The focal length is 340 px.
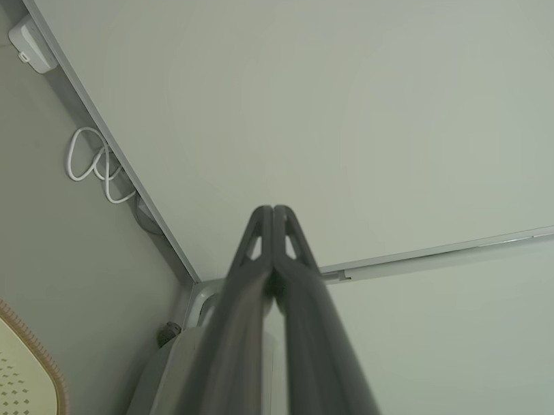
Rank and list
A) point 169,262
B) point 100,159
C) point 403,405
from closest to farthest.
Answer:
point 100,159
point 169,262
point 403,405

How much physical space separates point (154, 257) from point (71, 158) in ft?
1.133

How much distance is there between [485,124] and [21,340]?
2.766ft

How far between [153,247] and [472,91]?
0.855 metres

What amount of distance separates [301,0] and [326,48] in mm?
92

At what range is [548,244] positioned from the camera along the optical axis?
2.680ft

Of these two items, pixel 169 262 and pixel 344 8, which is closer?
pixel 344 8

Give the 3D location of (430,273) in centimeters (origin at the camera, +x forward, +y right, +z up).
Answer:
(91.1, 42.0, -18.1)

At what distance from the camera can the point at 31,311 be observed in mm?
558

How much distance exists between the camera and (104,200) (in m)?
0.786

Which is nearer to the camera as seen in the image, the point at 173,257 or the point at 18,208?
the point at 18,208

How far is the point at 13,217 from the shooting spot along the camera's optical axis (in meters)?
0.559

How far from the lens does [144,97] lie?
68.0 centimetres

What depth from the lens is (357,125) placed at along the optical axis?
27.07 inches

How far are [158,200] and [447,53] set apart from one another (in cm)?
70.7

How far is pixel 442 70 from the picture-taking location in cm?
61.3

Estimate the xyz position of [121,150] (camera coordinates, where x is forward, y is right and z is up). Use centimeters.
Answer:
(75.5, -35.2, 13.1)

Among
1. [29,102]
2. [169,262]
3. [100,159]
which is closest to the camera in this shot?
[29,102]

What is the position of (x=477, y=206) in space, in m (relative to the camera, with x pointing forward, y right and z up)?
(0.783, 0.480, 0.002)

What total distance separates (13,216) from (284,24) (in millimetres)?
576

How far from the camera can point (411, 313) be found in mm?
1009

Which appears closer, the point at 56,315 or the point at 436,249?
the point at 56,315

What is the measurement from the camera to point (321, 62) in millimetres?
619
